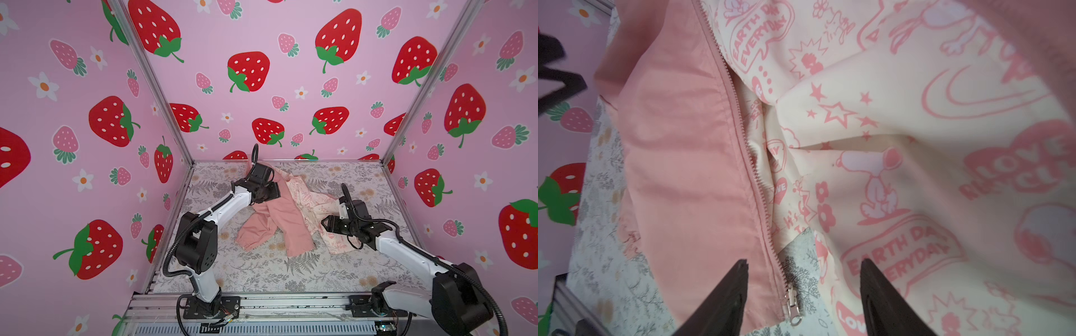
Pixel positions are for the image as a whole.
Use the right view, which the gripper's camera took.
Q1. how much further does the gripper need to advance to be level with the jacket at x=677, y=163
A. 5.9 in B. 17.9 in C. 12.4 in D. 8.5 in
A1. A. 5.9 in

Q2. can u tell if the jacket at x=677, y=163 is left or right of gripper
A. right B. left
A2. B. left

